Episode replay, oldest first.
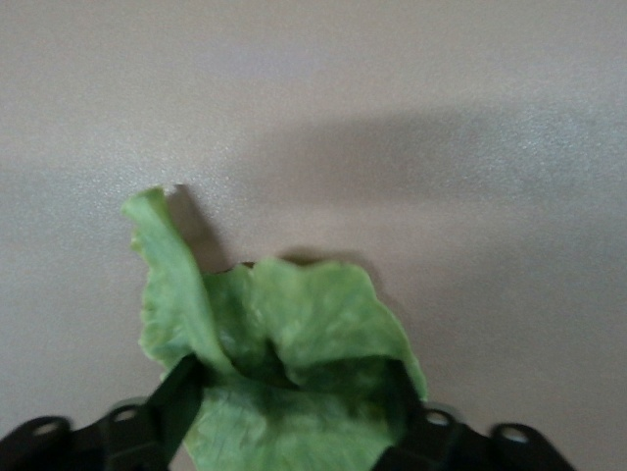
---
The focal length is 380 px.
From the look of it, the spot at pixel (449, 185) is 137 mm from the camera.
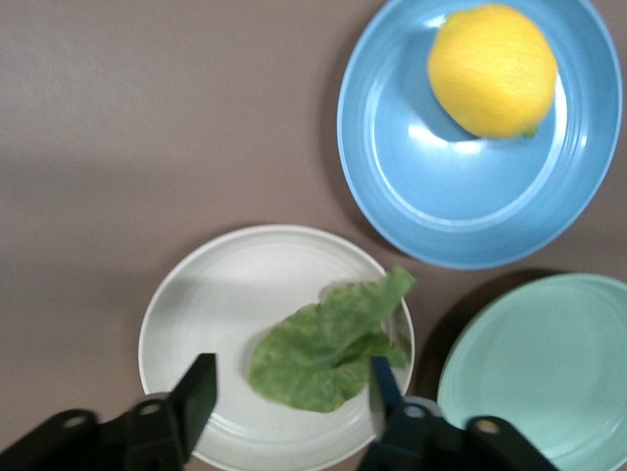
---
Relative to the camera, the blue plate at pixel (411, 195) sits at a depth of 273 mm.
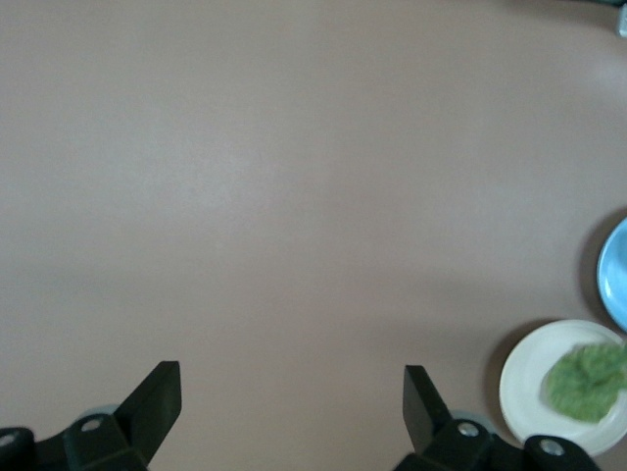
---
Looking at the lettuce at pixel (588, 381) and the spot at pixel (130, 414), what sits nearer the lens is the spot at pixel (130, 414).
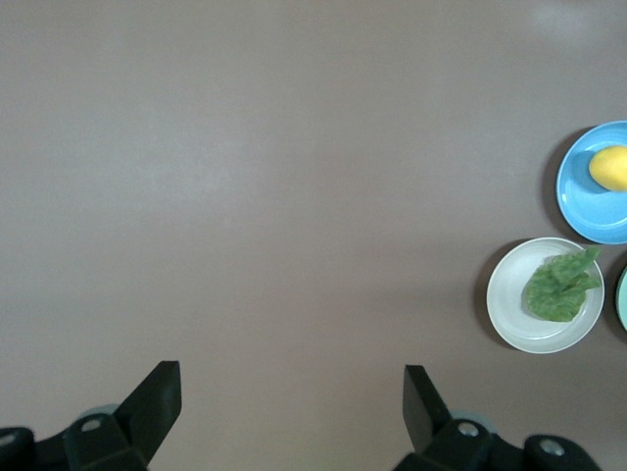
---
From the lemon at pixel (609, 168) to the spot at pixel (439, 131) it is 259 mm.
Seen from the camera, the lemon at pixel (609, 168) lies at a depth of 573 mm.
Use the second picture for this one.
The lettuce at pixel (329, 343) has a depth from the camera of 284 mm.
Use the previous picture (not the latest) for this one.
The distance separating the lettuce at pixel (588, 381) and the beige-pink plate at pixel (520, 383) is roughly 94 mm.
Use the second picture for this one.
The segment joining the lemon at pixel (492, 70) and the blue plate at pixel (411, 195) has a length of 95 mm.
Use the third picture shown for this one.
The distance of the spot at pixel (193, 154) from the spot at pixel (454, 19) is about 423 mm.
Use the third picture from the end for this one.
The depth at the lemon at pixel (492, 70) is 205 mm.
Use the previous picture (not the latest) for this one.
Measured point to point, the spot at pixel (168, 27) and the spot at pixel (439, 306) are 568 mm apart.
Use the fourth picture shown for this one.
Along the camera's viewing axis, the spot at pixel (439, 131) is 622 mm out.
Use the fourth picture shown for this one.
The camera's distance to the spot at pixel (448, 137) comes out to 623 mm.
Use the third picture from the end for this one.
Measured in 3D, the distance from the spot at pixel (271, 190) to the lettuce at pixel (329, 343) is 121 mm.
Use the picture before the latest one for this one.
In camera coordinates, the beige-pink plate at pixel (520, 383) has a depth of 553 mm.
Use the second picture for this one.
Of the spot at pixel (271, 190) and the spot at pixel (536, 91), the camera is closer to the spot at pixel (536, 91).
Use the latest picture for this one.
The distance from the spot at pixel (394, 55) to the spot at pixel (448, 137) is 159 mm.
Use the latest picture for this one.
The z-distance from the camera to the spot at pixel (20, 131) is 614 mm.
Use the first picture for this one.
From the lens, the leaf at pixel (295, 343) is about 134 mm away.
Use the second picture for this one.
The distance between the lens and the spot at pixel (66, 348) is 281 mm.
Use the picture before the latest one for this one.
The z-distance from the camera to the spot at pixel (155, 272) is 564 mm.
